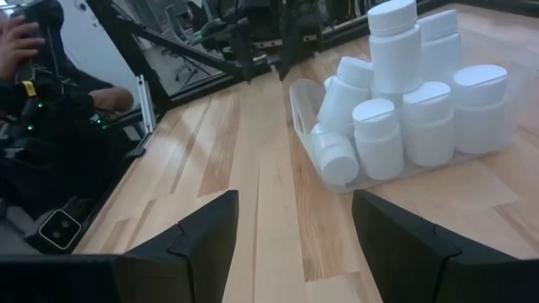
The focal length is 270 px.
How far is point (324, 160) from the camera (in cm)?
26.6
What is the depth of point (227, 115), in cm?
55.2
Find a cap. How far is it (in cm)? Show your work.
Position in the image: (392, 16)
Edge pixels: (368, 21), (416, 14)
Apparent span = sqrt((416 - 368)**2 + (21 - 14)**2) = 49 px
Actual span ~ 3.6 cm
Distance = focal length * actual span / apparent span = 270 * 3.6 / 49 = 19.8 cm
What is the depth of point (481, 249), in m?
0.061
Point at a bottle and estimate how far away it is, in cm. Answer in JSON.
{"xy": [396, 33], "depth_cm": 21.4}
